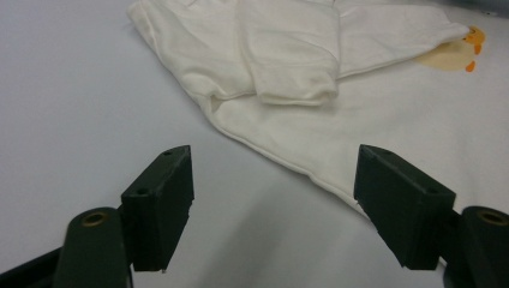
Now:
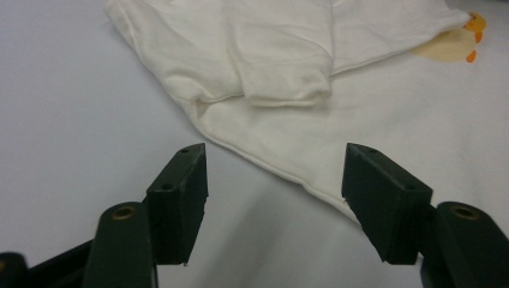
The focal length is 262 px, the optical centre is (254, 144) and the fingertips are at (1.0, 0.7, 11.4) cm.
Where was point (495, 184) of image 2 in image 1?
[491, 183]
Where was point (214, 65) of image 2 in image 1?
[228, 65]
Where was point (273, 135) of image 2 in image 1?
[282, 130]
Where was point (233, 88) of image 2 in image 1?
[246, 86]
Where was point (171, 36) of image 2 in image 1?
[188, 38]
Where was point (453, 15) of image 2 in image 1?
[453, 27]
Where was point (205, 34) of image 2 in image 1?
[220, 37]
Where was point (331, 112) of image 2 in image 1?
[337, 111]
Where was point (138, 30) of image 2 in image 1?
[158, 31]
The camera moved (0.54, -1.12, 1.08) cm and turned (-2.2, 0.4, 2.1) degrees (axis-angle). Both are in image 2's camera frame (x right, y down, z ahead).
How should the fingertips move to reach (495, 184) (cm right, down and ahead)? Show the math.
Same point in image 1: (491, 183)
Lens distortion: small
Corrected for the turn = (491, 183) rotated by (2.2, -0.4, -2.1) degrees = (488, 164)
Shift in y = 164 - 184 = -20 px
Pixels from centre = 164 - 144 = 20 px
Depth = (focal length * move down - pixels from centre * move ahead) / shift = (262 * (-1.12) - 20 * 1.08) / (-20) = (-293.44 - 21.6) / (-20) = -315.04 / (-20) = 15.8 cm
Right of the camera ≈ 14.7 cm
Down from the camera ≈ 2.4 cm
Offset = (right, down, depth) - fingertips = (14.7, 2.4, 15.8) - (1.0, 0.7, 11.4) = (13.7, 1.7, 4.4) cm
Is that point where the fingertips would close? no
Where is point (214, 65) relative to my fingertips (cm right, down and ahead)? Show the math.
Same point in image 1: (228, 65)
Lens distortion: small
Corrected for the turn = (228, 65) rotated by (2.2, -0.4, -2.1) degrees = (223, 55)
Shift in y = 55 - 65 = -10 px
Pixels from centre = 55 - 144 = -89 px
Depth = (focal length * move down - pixels from centre * move ahead) / shift = (262 * (-1.12) - (-89) * 1.08) / (-10) = (-293.44 - (-96.12)) / (-10) = -197.32 / (-10) = 19.7 cm
Right of the camera = (x - centre x) * depth / focal length = (214 - 254) * 19.7 / 262 = -3.0 cm
Down from the camera = (y - centre y) * depth / focal length = (65 - 144) * 19.7 / 262 = -5.9 cm
Offset = (right, down, depth) - fingertips = (-3.0, -5.9, 19.7) - (1.0, 0.7, 11.4) = (-4.0, -6.6, 8.3) cm
Is that point where the fingertips would close? no
